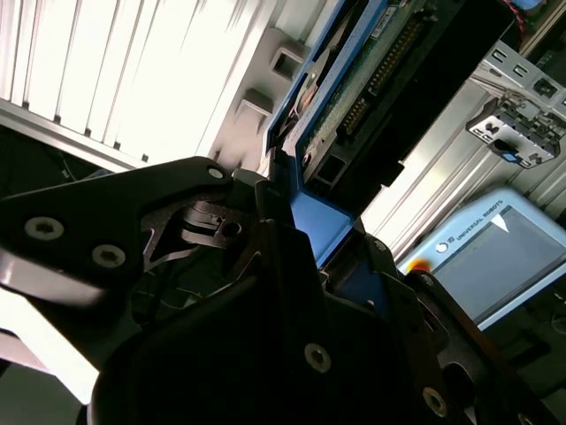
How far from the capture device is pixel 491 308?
595 millimetres

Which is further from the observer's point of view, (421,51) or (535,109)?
(535,109)

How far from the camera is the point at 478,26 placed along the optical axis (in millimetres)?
99

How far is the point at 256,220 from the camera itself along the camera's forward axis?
0.347ft

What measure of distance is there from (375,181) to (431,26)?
51 mm

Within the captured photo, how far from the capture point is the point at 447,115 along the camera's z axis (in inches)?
18.05

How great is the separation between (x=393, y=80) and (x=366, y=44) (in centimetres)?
3.2

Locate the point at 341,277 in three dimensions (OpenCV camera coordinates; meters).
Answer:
(0.022, 0.024, 0.127)

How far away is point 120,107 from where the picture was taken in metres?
0.452

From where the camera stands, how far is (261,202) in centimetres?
11.0

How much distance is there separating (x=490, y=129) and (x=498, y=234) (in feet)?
0.823

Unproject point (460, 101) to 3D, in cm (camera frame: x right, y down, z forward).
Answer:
(23.1, -14.1, 44.9)

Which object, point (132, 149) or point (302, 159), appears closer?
point (302, 159)

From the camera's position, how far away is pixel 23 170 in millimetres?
1405

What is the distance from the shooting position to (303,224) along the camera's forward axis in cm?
12.7

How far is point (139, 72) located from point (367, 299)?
1.411ft

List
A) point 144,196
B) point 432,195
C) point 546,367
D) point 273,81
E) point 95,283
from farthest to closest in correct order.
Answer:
point 546,367 → point 432,195 → point 273,81 → point 144,196 → point 95,283

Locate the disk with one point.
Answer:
[379,72]
